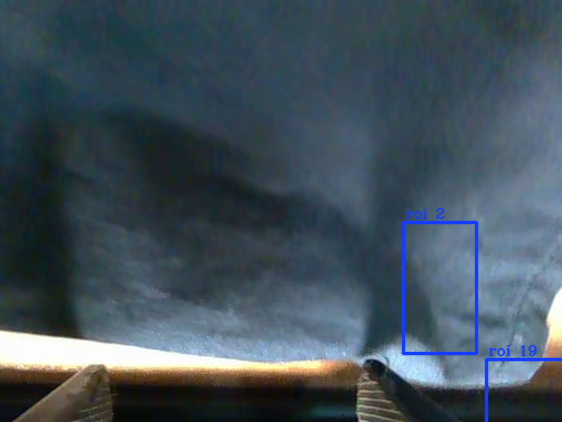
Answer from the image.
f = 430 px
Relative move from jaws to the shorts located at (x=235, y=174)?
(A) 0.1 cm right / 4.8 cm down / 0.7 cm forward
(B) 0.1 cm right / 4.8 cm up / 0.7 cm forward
B
